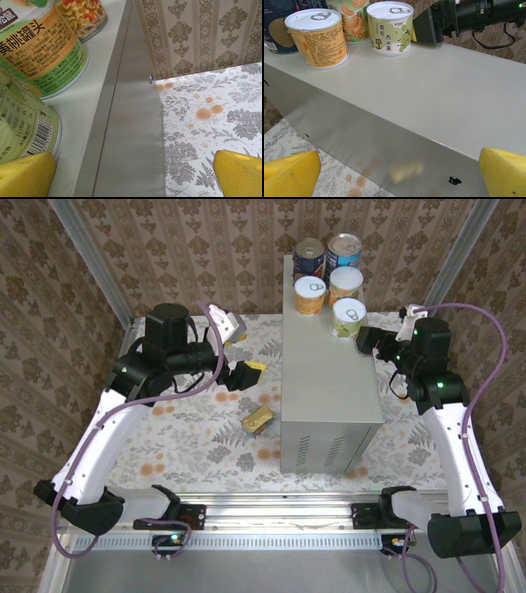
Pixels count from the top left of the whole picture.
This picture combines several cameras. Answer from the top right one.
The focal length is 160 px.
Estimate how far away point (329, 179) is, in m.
0.46
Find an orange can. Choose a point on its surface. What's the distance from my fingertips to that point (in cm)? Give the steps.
Where the fingertips would meet: pixel (399, 157), depth ~ 9.4 cm
Orange can: pixel (317, 38), depth ~ 21.0 cm
Forward = object depth - fingertip depth = 21.0 - 9.4 = 11.6 cm
Right of the fingertips ~ -10.7 cm
Down from the fingertips ~ -11.5 cm
Distance = sqrt(forward**2 + right**2 + down**2) = sqrt(11.6**2 + (-10.7)**2 + (-11.5)**2) = 19.5 cm
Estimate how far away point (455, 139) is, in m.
0.17
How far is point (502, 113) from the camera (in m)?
0.19
